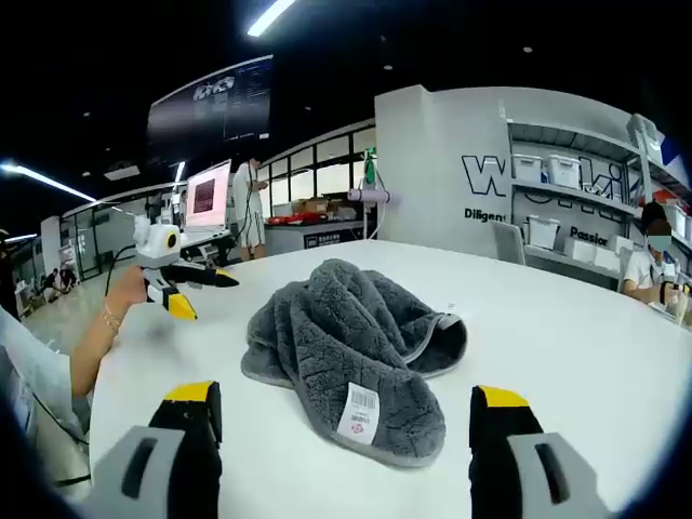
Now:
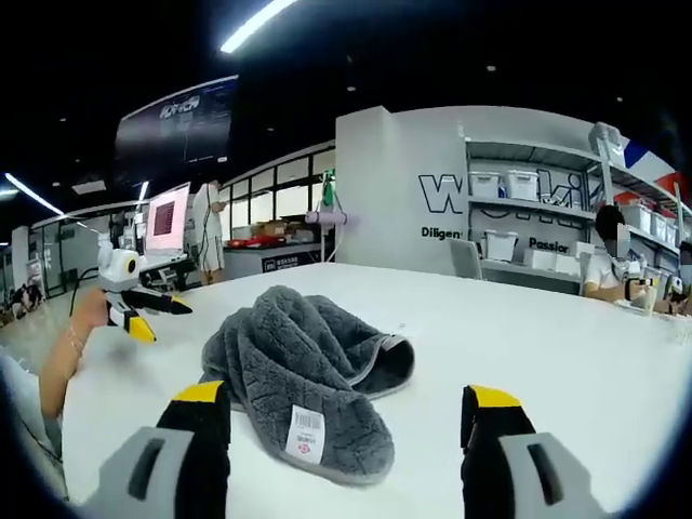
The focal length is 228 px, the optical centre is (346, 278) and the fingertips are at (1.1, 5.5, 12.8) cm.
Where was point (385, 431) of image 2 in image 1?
[439, 413]
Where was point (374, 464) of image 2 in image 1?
[426, 446]
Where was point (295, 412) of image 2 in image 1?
[352, 390]
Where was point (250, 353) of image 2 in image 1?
[306, 327]
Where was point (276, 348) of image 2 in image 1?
[334, 323]
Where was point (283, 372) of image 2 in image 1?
[341, 347]
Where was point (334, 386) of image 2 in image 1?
[391, 364]
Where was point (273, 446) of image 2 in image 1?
[324, 425]
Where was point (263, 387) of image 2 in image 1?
[319, 363]
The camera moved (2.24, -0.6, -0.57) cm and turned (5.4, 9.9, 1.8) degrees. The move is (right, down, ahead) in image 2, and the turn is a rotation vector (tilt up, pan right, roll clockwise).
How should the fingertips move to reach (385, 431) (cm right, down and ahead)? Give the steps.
Same point in image 1: (439, 413)
Lens distortion: too large to triangulate
Estimated depth ≈ 16.8 cm
Right of the camera ≈ 3.4 cm
Down from the camera ≈ 13.6 cm
From the fingertips = (right, down, depth) - fingertips = (3.4, 13.6, 16.8) - (1.1, 5.5, 12.8) = (2.3, 8.1, 4.0) cm
Between the fingers? no
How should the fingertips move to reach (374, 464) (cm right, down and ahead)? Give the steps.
Same point in image 1: (426, 446)
Lens distortion: too large to triangulate
Estimated depth ≈ 14.0 cm
Right of the camera ≈ 2.3 cm
Down from the camera ≈ 15.2 cm
From the fingertips = (right, down, depth) - fingertips = (2.3, 15.2, 14.0) - (1.1, 5.5, 12.8) = (1.2, 9.7, 1.2) cm
Between the fingers? no
